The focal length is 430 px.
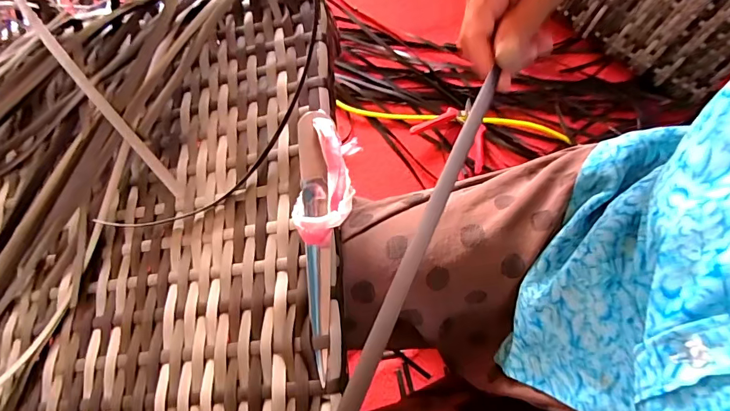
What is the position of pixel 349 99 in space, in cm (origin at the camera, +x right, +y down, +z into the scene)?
(-3.0, -20.3, 82.2)

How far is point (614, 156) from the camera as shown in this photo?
1.088 feet

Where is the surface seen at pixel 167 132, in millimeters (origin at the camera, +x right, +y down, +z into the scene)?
(-170, -63, 369)

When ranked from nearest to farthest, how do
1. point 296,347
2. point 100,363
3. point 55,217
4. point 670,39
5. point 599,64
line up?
point 296,347 → point 100,363 → point 55,217 → point 670,39 → point 599,64

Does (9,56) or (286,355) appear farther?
(9,56)

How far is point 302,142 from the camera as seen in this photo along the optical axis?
1.011 ft

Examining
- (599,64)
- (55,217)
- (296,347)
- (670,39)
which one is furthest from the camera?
(599,64)

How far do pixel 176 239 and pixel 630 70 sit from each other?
0.848m

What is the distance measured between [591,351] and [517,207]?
0.115 metres

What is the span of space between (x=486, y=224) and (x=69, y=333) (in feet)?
1.090

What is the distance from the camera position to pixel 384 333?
0.195 meters

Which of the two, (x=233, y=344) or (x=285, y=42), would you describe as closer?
(x=233, y=344)

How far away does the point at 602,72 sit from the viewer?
0.821 metres

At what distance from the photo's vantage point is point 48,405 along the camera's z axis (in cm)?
31.4

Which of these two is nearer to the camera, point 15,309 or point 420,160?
point 15,309

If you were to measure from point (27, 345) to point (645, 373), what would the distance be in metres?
0.421

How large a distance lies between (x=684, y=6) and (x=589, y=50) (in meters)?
0.152

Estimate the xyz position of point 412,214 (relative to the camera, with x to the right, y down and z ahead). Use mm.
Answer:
(39, 7, 352)

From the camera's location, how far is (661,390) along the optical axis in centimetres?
20.6

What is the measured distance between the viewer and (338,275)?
31.5 centimetres

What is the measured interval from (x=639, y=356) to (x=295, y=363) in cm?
20.1

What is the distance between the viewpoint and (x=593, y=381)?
271 millimetres

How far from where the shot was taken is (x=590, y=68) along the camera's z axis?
0.820 meters
